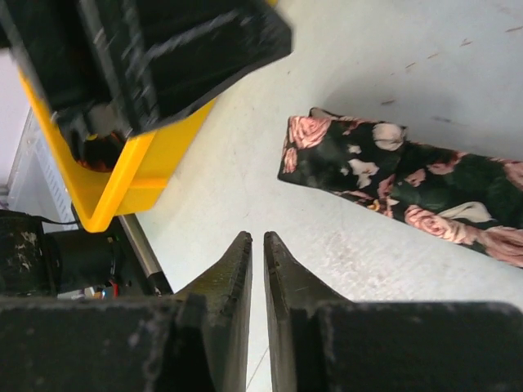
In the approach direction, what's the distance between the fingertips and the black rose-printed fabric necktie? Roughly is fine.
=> 10 millimeters
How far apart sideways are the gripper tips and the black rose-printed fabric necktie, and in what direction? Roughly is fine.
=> 111 millimeters right
